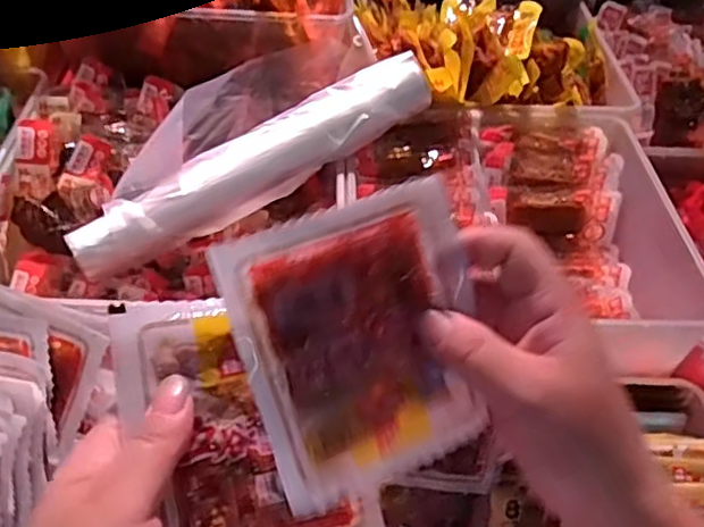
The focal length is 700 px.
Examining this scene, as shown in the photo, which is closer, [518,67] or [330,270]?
[330,270]

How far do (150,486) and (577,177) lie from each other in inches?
22.54

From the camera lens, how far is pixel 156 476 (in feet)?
0.786

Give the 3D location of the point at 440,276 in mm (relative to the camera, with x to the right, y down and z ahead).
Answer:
(35, 5, 276)

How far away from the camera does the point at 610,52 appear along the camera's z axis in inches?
31.84

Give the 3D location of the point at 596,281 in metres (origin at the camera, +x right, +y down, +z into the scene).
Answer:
(0.232, 0.017, 0.664)

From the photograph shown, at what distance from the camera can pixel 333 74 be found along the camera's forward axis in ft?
2.343

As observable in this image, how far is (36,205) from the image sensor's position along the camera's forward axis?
0.603m

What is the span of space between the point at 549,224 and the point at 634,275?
9.3 centimetres

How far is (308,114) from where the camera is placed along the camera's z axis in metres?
0.623

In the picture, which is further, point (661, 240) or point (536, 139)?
point (536, 139)

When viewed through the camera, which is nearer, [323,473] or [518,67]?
[323,473]

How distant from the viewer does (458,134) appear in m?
0.720

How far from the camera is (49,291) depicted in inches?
23.14

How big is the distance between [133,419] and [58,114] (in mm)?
446

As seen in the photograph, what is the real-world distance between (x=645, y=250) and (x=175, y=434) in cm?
54.9

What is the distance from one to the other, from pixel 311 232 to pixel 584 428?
0.396 ft

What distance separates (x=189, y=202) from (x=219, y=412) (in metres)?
0.343

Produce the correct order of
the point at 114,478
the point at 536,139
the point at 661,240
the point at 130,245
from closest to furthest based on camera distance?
the point at 114,478, the point at 130,245, the point at 661,240, the point at 536,139

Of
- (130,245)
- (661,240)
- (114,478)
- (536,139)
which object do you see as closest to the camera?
(114,478)

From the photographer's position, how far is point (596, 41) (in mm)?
811

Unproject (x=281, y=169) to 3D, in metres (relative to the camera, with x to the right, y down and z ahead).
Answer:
(-0.063, -0.084, 0.624)

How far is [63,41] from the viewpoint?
699 mm
